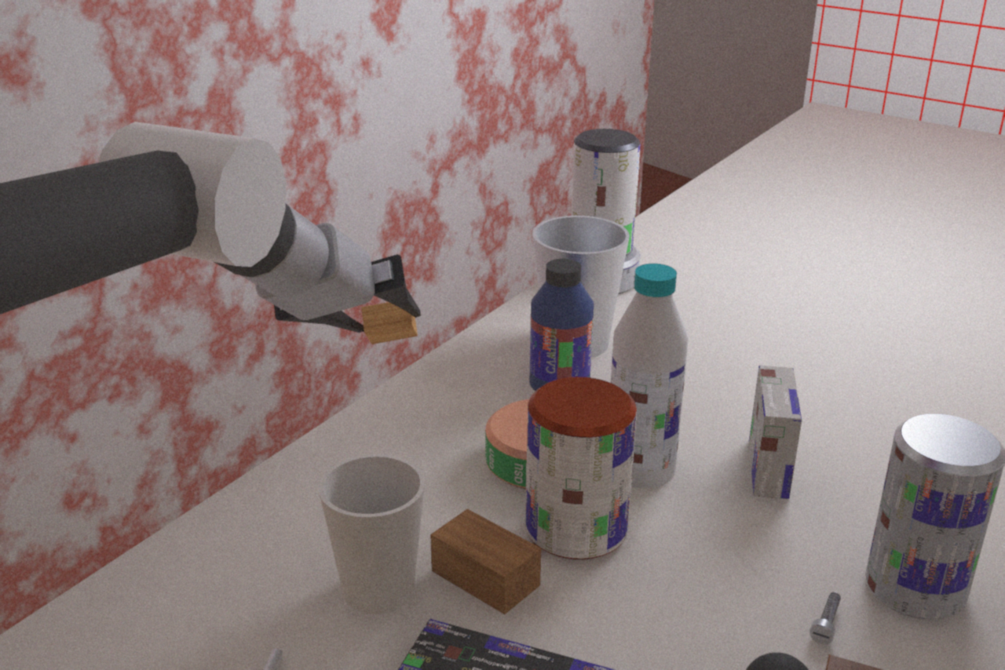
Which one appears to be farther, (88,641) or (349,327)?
(349,327)

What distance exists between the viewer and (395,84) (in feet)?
4.448

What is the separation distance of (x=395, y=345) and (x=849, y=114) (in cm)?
79.4

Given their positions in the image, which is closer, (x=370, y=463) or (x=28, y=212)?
(x=28, y=212)

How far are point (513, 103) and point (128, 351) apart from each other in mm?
709

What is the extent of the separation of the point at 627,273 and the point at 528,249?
61.8cm

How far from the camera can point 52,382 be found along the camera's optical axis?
105.2cm

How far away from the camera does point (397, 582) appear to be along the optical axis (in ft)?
2.338

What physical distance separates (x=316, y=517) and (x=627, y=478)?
0.765 feet

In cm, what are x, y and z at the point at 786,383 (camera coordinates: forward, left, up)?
(84.6, -21.8, -3.7)

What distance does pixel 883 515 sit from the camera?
0.715m

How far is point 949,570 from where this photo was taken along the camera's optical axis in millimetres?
697

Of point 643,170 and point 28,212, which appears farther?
point 643,170

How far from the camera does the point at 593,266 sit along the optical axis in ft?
3.169

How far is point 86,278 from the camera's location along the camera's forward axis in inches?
20.69

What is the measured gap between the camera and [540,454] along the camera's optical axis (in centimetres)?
74.1

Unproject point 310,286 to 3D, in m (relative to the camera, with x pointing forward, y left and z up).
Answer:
(0.727, 0.127, 0.032)
